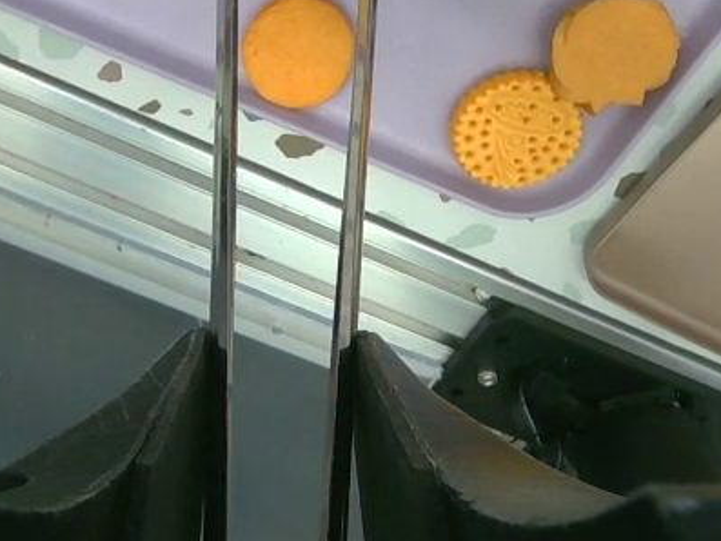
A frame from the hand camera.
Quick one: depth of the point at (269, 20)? 10.0 in
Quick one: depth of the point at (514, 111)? 10.6 in
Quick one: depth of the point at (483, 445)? 3.5 in
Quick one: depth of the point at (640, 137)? 10.9 in
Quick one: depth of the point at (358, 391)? 4.3 in
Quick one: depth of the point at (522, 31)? 10.3 in
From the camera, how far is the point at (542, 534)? 1.7 in
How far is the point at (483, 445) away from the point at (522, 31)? 8.1 in
